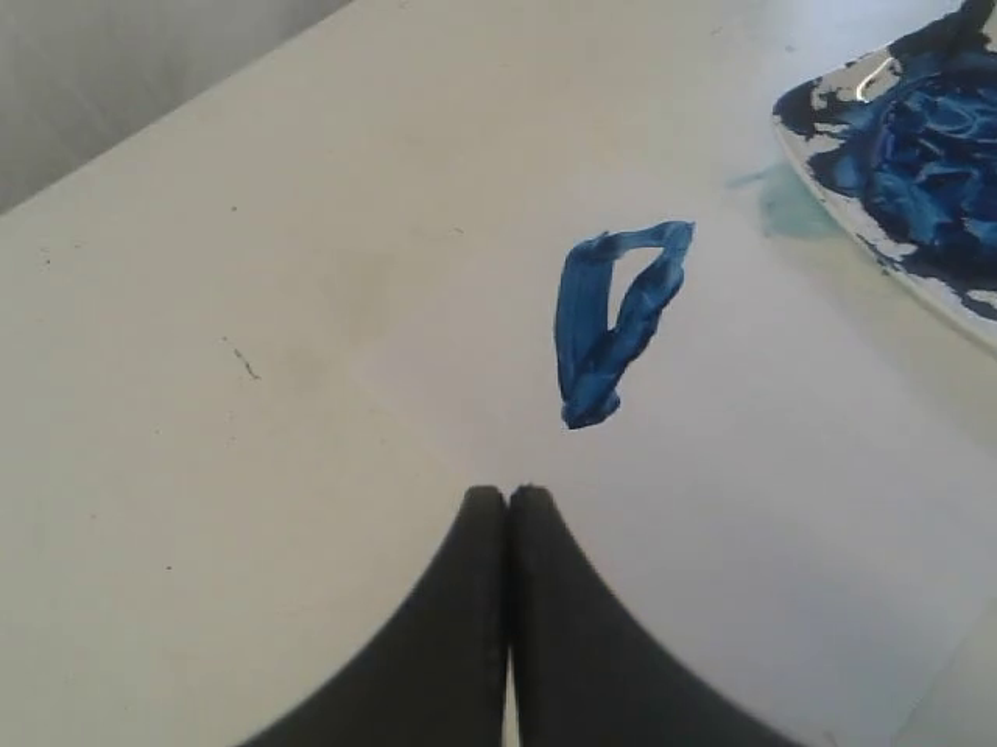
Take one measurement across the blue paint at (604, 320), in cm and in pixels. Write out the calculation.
Real size ≈ 5.5 cm
Opposite edges: (556, 310), (655, 331)
Size in pixels = sqrt((655 - 556)^2 + (331 - 310)^2) = 101 px
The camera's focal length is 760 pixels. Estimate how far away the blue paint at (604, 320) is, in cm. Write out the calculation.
Distance from the camera = focal length * real size / size in pixels = 760 * 5.5 / 101 = 41.4 cm
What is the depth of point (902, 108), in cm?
41.4
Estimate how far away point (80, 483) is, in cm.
41.5
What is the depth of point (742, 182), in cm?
44.1
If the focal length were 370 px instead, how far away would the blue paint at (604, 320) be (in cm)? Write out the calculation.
Distance from the camera = focal length * real size / size in pixels = 370 * 5.5 / 101 = 20.1 cm
